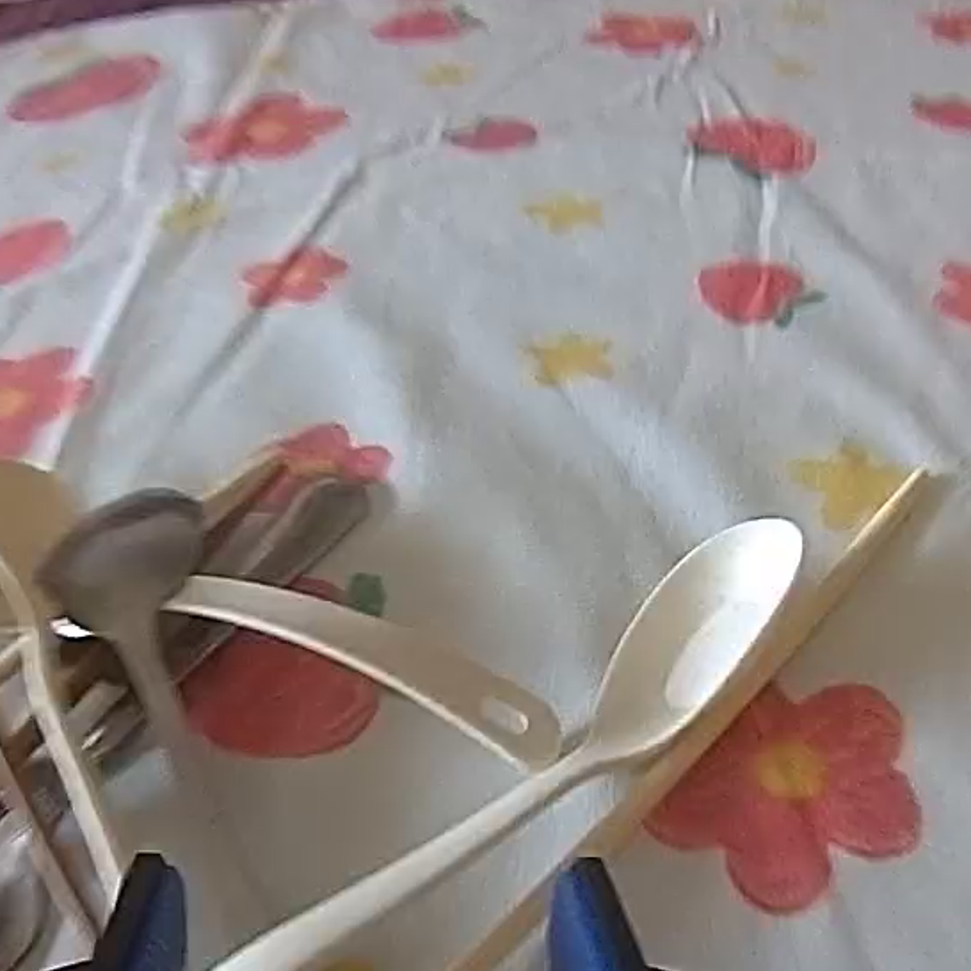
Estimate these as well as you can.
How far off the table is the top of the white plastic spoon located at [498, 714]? about 23 millimeters
